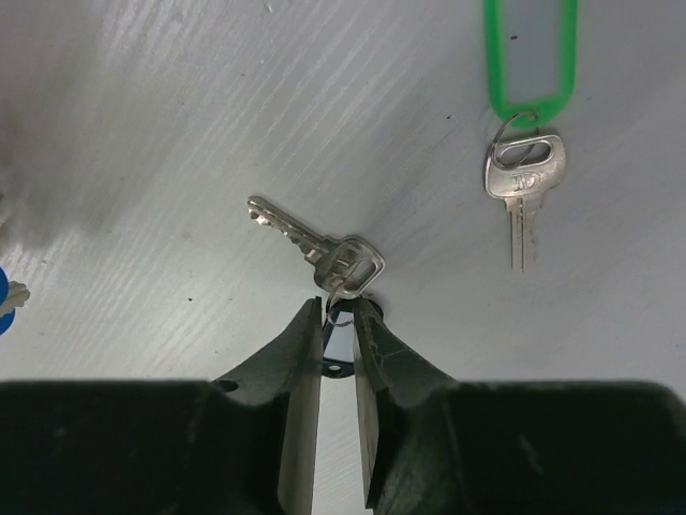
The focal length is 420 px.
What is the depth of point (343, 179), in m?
0.133
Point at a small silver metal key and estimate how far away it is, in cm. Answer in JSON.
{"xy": [520, 185], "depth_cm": 13.4}
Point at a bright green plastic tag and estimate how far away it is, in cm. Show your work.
Pixel: (530, 32)
Opposite edges: (488, 64), (575, 64)
Size in pixels = 575 − 488 = 87 px
Actual size ≈ 2.4 cm
Depth = focal length × actual size / size in pixels = 420 × 2.4 / 87 = 11.6 cm
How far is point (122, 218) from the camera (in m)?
0.139
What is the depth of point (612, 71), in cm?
11.5
